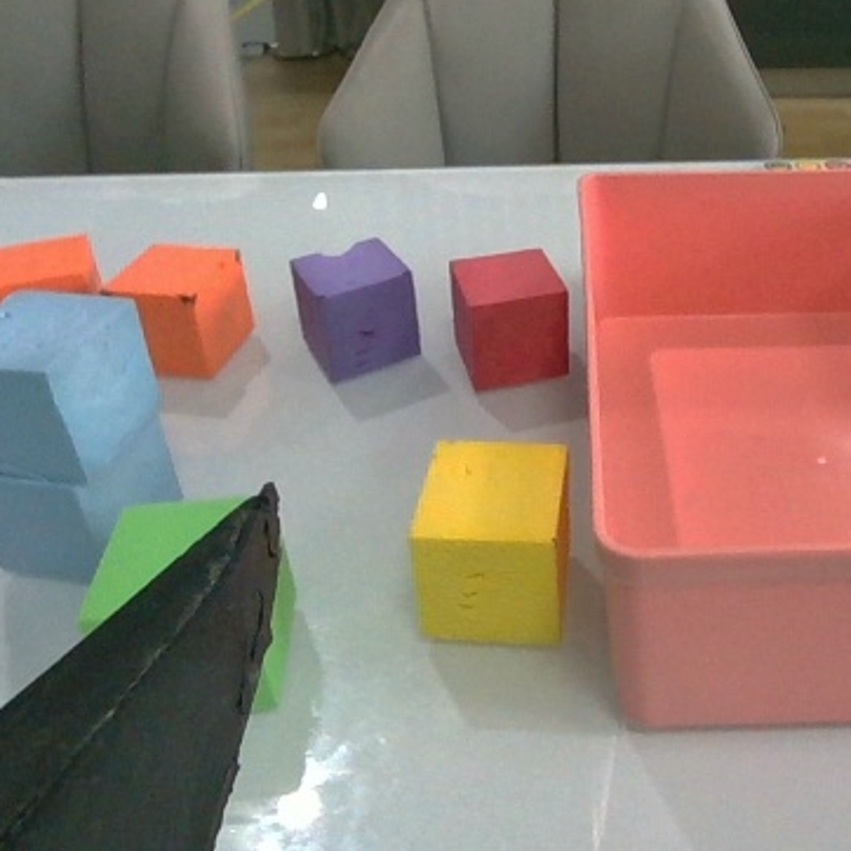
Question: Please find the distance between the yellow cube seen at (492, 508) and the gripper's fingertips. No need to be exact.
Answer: 30 cm, roughly.

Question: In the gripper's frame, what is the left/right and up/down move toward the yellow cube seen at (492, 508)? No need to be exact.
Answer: The gripper should go 3 cm to the left and 20 cm down.

